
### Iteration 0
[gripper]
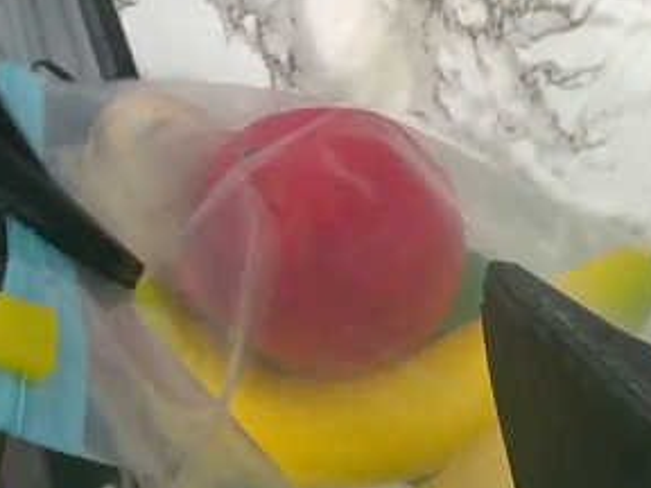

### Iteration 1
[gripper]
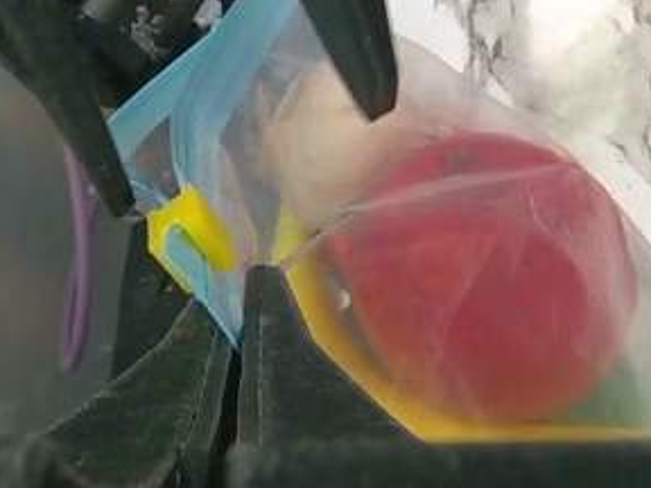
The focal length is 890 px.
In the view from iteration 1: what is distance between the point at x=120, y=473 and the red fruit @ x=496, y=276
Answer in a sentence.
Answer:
Measured in 3D, the distance from the point at x=120, y=473 to the red fruit @ x=496, y=276 is 6.3 inches.
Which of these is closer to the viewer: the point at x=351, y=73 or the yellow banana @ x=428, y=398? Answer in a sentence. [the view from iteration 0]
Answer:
Checking the point at x=351, y=73 against the yellow banana @ x=428, y=398, the one with less depth is the yellow banana @ x=428, y=398.
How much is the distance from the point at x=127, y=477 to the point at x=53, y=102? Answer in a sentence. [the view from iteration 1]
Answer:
In the real scene, the point at x=127, y=477 and the point at x=53, y=102 are separated by 3.1 inches, point to point.
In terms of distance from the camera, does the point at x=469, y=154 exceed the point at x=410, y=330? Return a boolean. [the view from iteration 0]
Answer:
True
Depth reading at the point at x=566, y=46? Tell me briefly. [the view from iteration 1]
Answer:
The depth of the point at x=566, y=46 is 16.8 inches.
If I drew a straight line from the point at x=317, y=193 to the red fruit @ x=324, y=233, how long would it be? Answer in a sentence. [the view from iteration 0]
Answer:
The real-world distance between the point at x=317, y=193 and the red fruit @ x=324, y=233 is approximately 0.4 inches.
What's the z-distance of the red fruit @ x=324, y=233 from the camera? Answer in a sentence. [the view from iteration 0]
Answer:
In camera coordinates, the red fruit @ x=324, y=233 has a depth of 8.5 inches.
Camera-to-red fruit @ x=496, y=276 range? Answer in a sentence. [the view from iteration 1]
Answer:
The distance between the lens and the red fruit @ x=496, y=276 is 8.5 inches.
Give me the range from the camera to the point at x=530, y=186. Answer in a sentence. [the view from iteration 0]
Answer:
Measured from the camera, the point at x=530, y=186 is 14.1 inches away.
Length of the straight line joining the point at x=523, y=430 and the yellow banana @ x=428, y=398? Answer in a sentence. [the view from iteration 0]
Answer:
distance from the point at x=523, y=430 to the yellow banana @ x=428, y=398 is roughly 4.0 inches
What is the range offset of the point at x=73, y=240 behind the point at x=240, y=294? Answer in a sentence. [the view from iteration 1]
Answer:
Relative to the point at x=240, y=294, the point at x=73, y=240 is further back by 18.7 inches.
